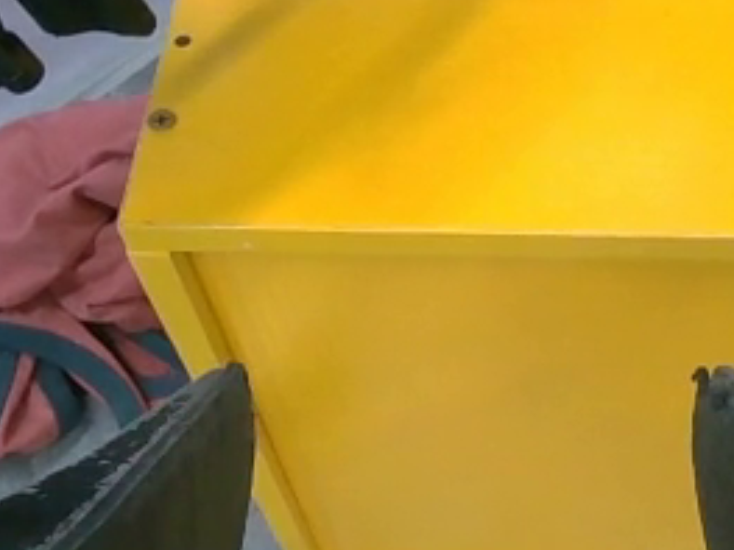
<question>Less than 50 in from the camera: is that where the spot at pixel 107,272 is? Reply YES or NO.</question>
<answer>YES</answer>
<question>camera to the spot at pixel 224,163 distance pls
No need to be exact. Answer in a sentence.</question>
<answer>The estimated depth of the spot at pixel 224,163 from the camera is 12 in.</answer>
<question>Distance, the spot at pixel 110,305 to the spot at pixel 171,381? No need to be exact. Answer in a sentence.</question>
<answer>The 3D distance between the spot at pixel 110,305 and the spot at pixel 171,381 comes to 2 in.</answer>
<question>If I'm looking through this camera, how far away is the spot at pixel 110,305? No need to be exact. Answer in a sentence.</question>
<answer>By my estimate, the spot at pixel 110,305 is 25 in from the camera.</answer>
